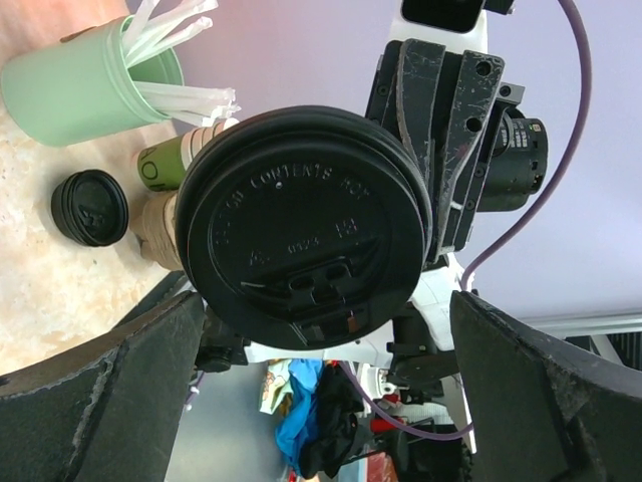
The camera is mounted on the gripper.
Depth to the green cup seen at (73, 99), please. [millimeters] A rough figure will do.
around 446 mm

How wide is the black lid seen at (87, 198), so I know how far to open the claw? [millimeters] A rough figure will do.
around 89 mm

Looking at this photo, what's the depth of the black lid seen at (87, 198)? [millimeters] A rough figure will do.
around 509 mm

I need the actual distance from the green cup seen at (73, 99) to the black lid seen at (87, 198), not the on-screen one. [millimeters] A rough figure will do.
around 116 mm

